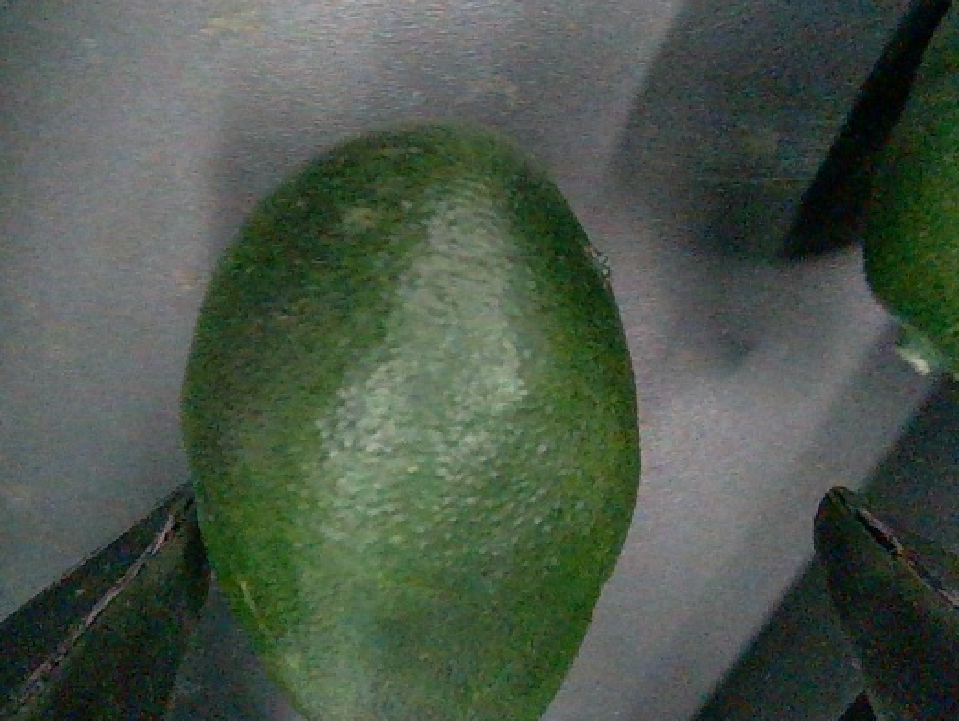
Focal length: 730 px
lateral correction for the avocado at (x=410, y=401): Left
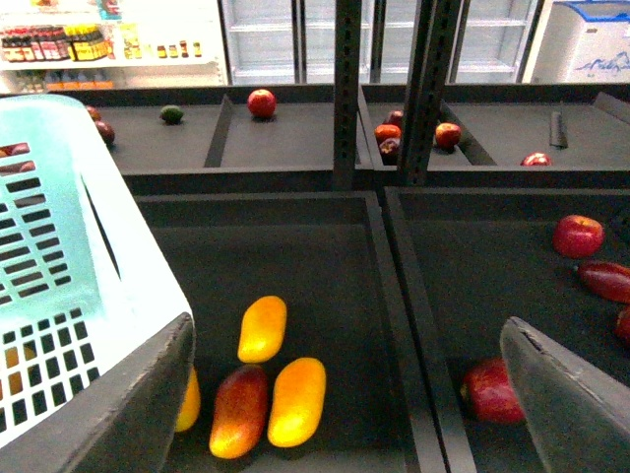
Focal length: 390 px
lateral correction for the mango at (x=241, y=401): Left
